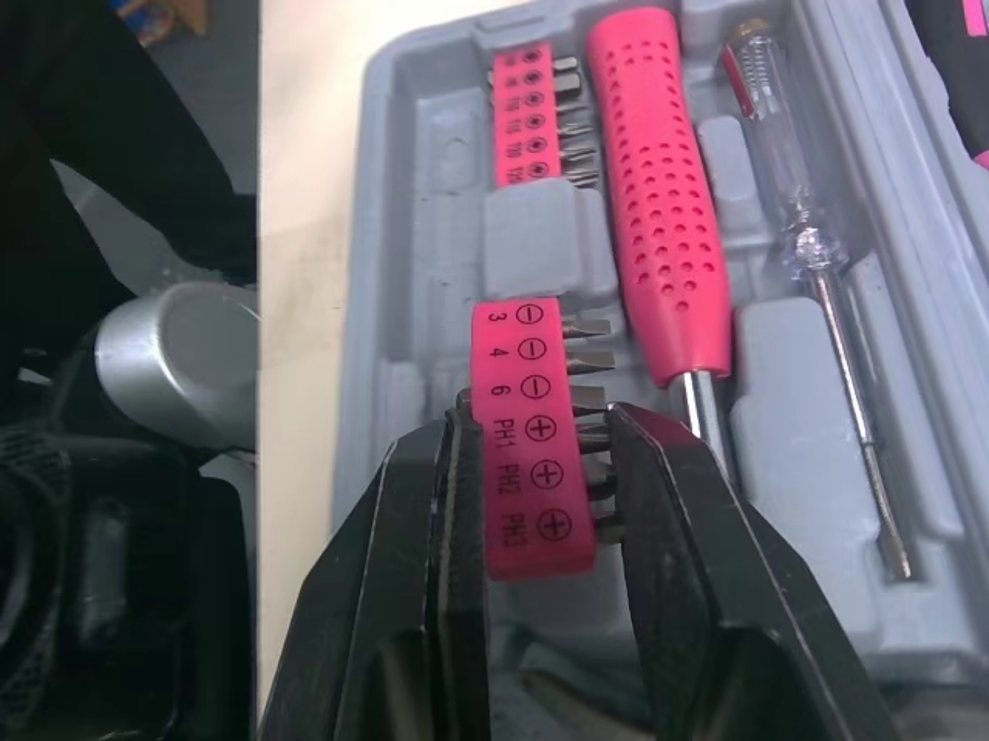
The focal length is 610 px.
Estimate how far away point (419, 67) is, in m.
0.169
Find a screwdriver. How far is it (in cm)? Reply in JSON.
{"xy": [668, 243], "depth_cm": 12.7}
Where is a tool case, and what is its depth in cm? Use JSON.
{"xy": [448, 240], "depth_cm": 15.6}
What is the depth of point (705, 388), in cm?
11.8
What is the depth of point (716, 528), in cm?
6.5
